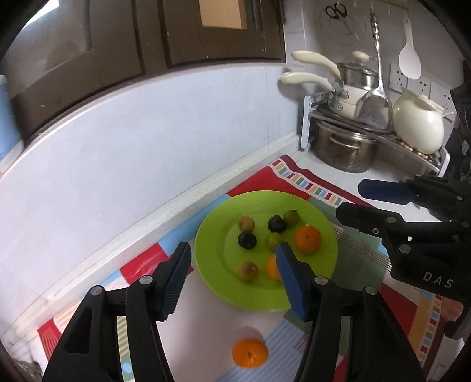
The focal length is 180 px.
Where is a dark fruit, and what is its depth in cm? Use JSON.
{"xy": [247, 240], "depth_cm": 25.6}
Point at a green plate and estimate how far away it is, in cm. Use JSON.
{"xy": [218, 252], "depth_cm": 26.2}
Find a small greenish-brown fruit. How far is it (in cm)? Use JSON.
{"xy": [247, 271], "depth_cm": 21.8}
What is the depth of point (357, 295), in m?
0.062
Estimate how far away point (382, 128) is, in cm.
29.2
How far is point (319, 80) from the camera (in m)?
0.297
